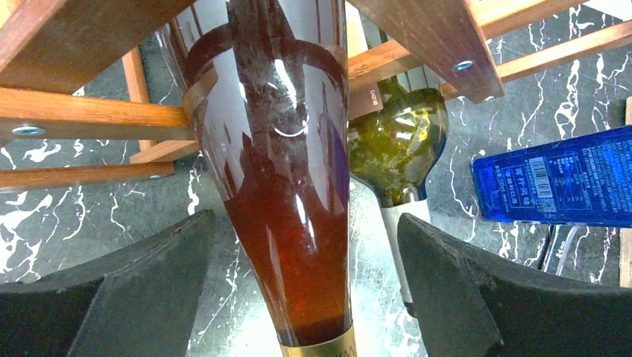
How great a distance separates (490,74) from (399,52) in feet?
0.179

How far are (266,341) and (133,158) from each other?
6.71 inches

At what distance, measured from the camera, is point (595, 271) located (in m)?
0.321

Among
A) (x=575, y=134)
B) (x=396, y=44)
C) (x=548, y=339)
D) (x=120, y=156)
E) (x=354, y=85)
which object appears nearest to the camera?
(x=548, y=339)

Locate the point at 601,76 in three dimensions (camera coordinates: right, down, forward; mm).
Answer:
(317, -115, 346)

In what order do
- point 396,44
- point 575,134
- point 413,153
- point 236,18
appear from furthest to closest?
point 575,134, point 413,153, point 396,44, point 236,18

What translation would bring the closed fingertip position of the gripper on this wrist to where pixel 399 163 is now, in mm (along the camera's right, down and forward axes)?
(53, -28, 34)

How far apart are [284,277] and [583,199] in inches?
8.30

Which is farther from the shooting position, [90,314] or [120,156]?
[120,156]

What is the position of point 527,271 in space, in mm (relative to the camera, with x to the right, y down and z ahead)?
(56, 23, 82)

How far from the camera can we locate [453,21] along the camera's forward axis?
3.45 inches

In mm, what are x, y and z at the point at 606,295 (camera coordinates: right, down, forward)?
(42, 16, 46)

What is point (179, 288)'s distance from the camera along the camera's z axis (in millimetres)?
110

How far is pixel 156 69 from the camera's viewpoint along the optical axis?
254 millimetres

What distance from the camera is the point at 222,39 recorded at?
0.103 m

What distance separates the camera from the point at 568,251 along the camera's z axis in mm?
311

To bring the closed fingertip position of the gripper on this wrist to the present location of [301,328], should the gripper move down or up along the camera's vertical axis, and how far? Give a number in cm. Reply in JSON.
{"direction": "down", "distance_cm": 3.3}

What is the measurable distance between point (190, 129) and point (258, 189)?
5.0cm

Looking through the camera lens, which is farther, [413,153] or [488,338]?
[413,153]

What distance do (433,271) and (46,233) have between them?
0.260 m

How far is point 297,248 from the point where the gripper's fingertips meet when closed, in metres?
0.042

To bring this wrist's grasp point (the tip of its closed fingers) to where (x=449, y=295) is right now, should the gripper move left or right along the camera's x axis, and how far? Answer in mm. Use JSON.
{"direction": "right", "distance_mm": 44}

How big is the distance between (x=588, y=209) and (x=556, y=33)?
23.6cm

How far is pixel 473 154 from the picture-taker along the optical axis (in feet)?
1.000

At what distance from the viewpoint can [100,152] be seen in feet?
0.786

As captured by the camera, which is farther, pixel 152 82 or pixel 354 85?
pixel 152 82

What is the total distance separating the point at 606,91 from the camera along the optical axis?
0.345 meters
